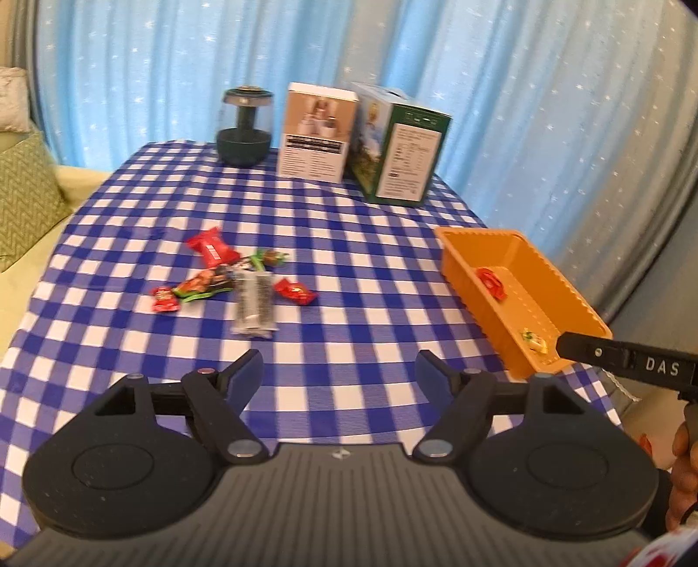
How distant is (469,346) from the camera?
39.0 centimetres

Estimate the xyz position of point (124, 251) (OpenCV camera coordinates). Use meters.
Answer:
(-0.301, -0.034, 0.384)

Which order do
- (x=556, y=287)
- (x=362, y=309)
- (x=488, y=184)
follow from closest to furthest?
(x=362, y=309), (x=556, y=287), (x=488, y=184)

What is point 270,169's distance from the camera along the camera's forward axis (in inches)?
25.99

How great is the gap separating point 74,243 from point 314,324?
382mm

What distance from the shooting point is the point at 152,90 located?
79.4 cm

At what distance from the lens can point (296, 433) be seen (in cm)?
26.7

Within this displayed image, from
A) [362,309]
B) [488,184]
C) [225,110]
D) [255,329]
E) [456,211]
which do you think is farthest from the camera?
[488,184]

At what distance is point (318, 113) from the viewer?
0.566 meters

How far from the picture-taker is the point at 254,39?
0.692m

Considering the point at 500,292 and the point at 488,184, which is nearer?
the point at 500,292

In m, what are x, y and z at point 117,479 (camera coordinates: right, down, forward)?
(-0.042, 0.039, 0.042)

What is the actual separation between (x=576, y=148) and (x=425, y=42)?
57.1cm

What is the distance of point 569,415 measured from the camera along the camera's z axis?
6.0 cm

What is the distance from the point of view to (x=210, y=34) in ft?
2.262

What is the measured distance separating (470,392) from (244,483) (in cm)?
6.3

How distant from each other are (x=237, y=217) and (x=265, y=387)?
0.298 m

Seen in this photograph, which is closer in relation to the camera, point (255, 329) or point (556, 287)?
point (255, 329)

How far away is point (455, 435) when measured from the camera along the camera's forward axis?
63 millimetres

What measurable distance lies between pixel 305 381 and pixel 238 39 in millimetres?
883

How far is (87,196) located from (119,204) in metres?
0.722

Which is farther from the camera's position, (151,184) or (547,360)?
(151,184)

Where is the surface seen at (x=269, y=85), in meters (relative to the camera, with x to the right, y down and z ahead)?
(-0.197, -0.534, 0.790)
